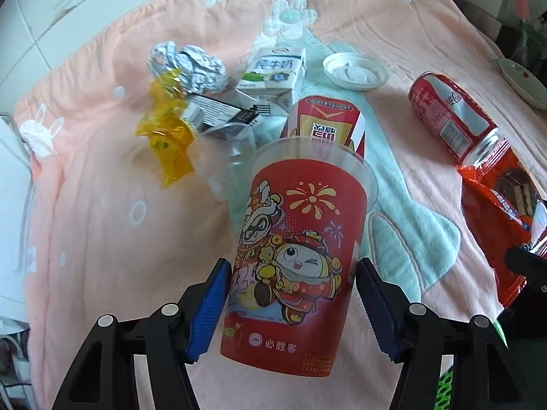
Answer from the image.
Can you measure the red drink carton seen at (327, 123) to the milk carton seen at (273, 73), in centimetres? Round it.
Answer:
13 centimetres
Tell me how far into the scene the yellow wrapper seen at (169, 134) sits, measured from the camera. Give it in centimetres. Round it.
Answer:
17 centimetres
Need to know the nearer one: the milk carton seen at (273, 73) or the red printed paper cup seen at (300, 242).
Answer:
the red printed paper cup
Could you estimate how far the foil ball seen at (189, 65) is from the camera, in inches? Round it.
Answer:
8 inches
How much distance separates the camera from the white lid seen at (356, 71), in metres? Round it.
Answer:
0.29 metres
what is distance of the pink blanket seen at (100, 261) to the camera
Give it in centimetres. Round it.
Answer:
19 centimetres
